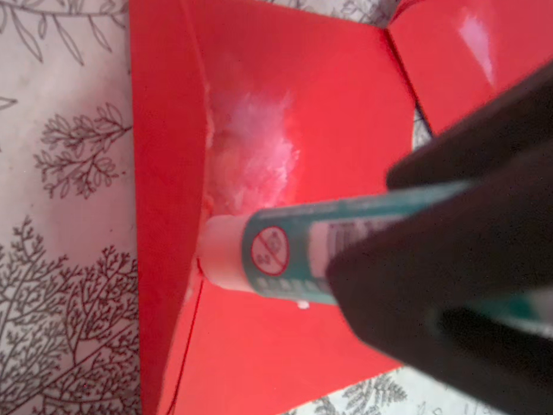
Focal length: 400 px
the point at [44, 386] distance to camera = 7.5 centimeters.
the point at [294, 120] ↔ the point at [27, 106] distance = 7.3 centimeters.
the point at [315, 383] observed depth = 13.3 centimeters.
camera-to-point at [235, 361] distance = 10.9 centimeters.
